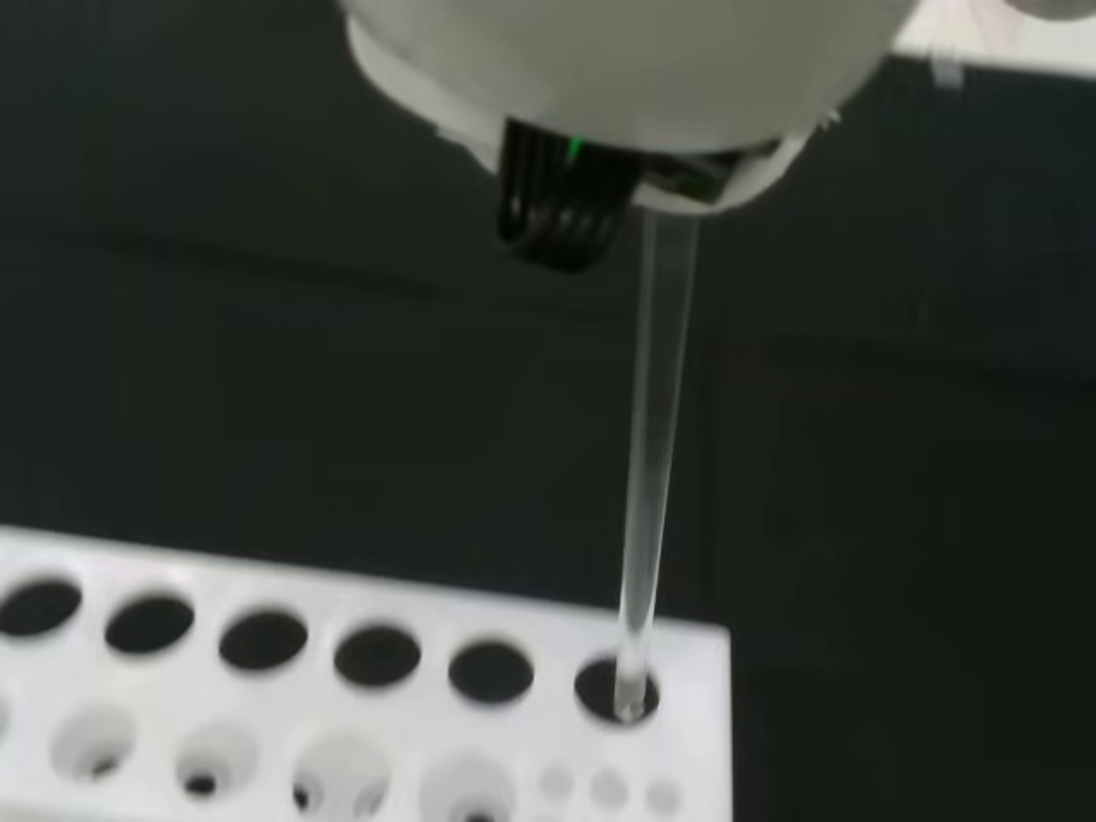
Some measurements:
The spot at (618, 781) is 4 in above the table.
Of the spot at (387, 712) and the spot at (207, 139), the spot at (387, 712) is higher.
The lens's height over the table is 12 in.
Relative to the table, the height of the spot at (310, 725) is 3 in.
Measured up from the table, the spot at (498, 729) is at 4 in.
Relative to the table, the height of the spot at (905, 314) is 0 in.
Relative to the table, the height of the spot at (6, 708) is 3 in.
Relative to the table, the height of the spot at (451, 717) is 4 in.
